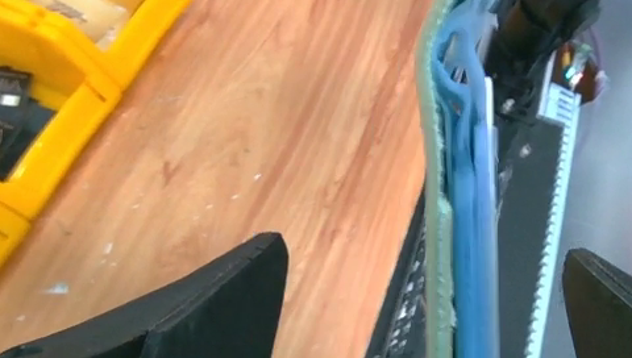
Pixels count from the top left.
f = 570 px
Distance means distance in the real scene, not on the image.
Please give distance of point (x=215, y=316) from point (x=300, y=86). around 45.0 centimeters
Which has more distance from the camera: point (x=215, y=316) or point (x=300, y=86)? point (x=300, y=86)
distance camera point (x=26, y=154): around 43.4 centimeters
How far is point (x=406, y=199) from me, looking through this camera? around 51.1 centimeters
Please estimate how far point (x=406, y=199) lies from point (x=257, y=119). around 15.1 centimeters
